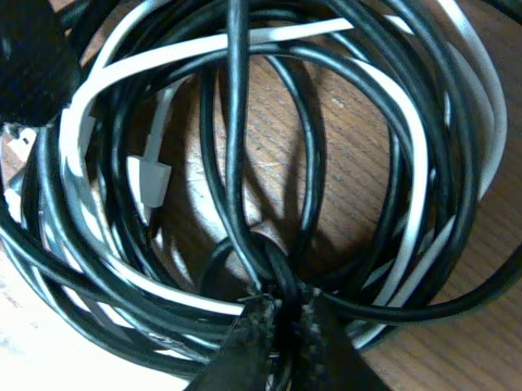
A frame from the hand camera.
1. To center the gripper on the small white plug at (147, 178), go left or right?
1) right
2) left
2
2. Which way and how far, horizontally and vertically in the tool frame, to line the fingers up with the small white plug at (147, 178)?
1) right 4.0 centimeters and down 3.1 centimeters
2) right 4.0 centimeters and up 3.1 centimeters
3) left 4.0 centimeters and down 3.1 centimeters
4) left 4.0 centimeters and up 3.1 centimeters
4
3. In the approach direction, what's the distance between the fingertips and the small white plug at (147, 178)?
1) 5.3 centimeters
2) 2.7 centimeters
2
